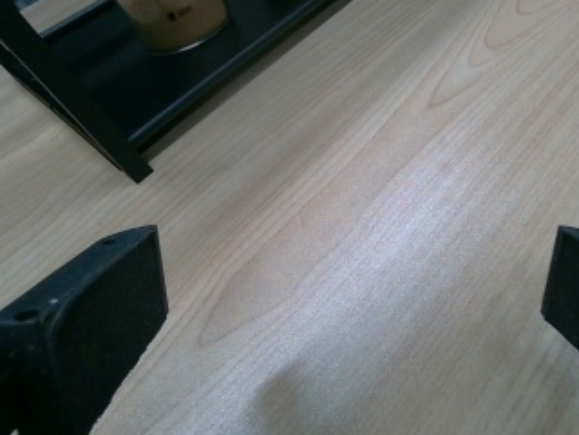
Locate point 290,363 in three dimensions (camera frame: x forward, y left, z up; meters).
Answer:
(0.070, 0.000, -0.026)

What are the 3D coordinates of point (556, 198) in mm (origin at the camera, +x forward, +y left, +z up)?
(74, -53, 4)

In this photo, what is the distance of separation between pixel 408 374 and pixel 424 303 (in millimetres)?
13

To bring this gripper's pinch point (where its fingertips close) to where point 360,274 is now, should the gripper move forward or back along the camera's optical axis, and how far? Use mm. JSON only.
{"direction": "back", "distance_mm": 36}

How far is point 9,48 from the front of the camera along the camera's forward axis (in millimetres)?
85

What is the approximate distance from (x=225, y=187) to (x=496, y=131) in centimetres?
6.9

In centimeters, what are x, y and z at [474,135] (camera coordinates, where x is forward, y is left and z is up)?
(9.1, -4.4, 2.0)

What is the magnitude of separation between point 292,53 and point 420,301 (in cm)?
10.8

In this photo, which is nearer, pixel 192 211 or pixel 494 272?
pixel 494 272

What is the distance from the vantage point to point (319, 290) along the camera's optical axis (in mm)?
78

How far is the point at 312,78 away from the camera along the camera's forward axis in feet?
0.421

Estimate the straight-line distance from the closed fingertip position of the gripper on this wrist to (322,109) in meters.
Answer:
0.040

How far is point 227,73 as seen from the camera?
5.01 inches

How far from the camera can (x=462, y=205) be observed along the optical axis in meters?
0.080

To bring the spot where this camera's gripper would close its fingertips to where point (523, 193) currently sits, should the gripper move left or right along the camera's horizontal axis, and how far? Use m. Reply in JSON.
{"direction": "right", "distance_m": 0.031}

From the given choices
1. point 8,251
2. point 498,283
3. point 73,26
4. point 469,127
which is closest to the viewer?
point 498,283

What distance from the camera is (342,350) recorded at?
2.70 inches

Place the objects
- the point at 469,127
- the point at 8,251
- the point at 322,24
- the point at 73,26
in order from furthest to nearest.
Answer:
1. the point at 73,26
2. the point at 322,24
3. the point at 8,251
4. the point at 469,127

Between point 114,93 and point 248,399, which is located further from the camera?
point 114,93

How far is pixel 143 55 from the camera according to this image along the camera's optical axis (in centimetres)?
15.8

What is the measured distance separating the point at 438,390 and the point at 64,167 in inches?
5.34

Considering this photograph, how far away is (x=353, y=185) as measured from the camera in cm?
9.3

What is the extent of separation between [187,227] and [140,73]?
79 mm

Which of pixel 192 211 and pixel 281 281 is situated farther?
pixel 192 211

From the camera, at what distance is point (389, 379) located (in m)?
0.063

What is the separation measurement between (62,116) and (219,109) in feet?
0.217

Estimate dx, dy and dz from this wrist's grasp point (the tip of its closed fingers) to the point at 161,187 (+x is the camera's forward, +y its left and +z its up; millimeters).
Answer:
(2, 53, 16)
